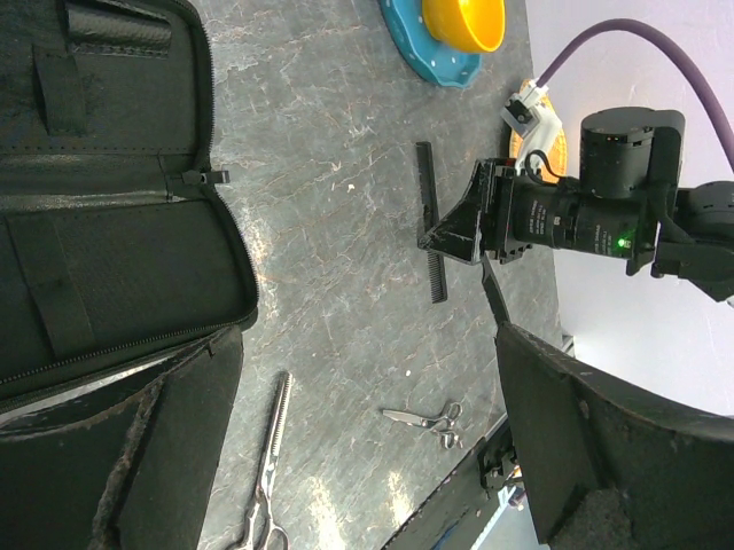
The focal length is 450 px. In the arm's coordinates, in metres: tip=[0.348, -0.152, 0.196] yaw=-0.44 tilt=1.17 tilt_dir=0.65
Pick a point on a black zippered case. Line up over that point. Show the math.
Black zippered case: pixel (126, 264)
Where the gripper would land: (164, 324)
Offset right in the image ~ -0.018 m
Offset up in the image ~ 0.034 m
Image right, in the arm's axes = (cos(yaw), sin(yaw)) = (cos(-0.44), sin(-0.44)) = (0.905, -0.426)
Image up, in the arm's axes = (-sin(yaw), cos(yaw)) = (0.426, 0.905)
Move = offset right * image right + offset up * image up = -0.018 * (0.905, -0.426) + 0.034 * (0.426, 0.905) = (-0.002, 0.038) m
Target = tip + move = (0.348, -0.152) + (-0.002, 0.038) = (0.346, -0.114) m
Length of the move = sqrt((-0.002)**2 + 0.038**2) = 0.038 m
Lined up before the move (within 0.02 m)? 0.038 >= 0.02, so no
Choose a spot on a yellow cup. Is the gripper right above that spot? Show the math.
Yellow cup: pixel (467, 28)
Where the gripper would land: (164, 324)
Offset right in the image ~ 0.272 m
Offset up in the image ~ 0.291 m
Image right, in the arm's axes = (cos(yaw), sin(yaw)) = (cos(-0.44), sin(-0.44)) = (0.905, -0.426)
Image up, in the arm's axes = (-sin(yaw), cos(yaw)) = (0.426, 0.905)
Move = offset right * image right + offset up * image up = 0.272 * (0.905, -0.426) + 0.291 * (0.426, 0.905) = (0.370, 0.147) m
Target = tip + move = (0.348, -0.152) + (0.370, 0.147) = (0.718, -0.005) m
Length of the move = sqrt(0.370**2 + 0.147**2) = 0.398 m
Lined up (within 0.02 m)? 0.398 >= 0.02, so no
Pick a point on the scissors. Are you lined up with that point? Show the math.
Scissors: pixel (439, 424)
Where the gripper would land: (164, 324)
Offset right in the image ~ 0.331 m
Offset up in the image ~ -0.125 m
Image right, in the arm's axes = (cos(yaw), sin(yaw)) = (cos(-0.44), sin(-0.44)) = (0.905, -0.426)
Image up, in the arm's axes = (-sin(yaw), cos(yaw)) = (0.426, 0.905)
Move = offset right * image right + offset up * image up = 0.331 * (0.905, -0.426) + (-0.125) * (0.426, 0.905) = (0.246, -0.254) m
Target = tip + move = (0.348, -0.152) + (0.246, -0.254) = (0.594, -0.406) m
Length of the move = sqrt(0.246**2 + (-0.254)**2) = 0.354 m
Lined up (within 0.02 m)? 0.354 >= 0.02, so no
